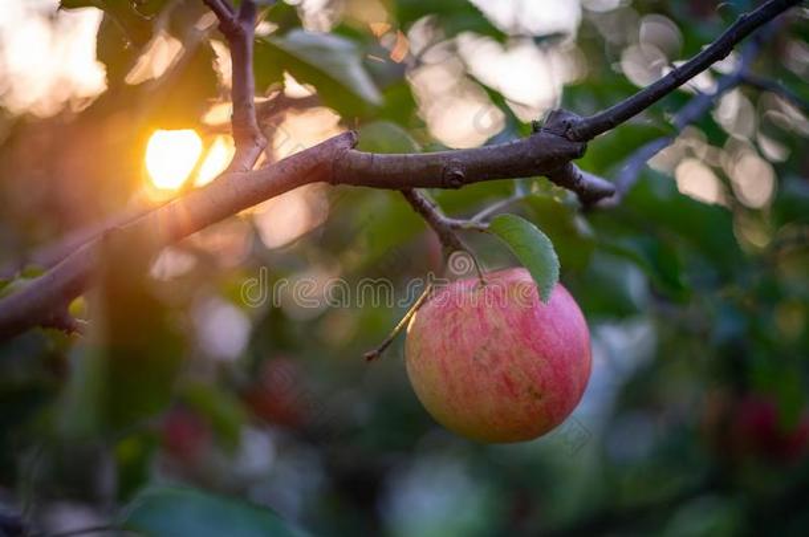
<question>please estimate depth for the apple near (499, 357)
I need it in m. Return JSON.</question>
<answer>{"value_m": 0.496}</answer>
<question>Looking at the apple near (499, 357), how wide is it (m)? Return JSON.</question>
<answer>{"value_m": 0.074}</answer>
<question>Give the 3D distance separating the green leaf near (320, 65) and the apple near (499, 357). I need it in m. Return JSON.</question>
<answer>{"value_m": 0.155}</answer>
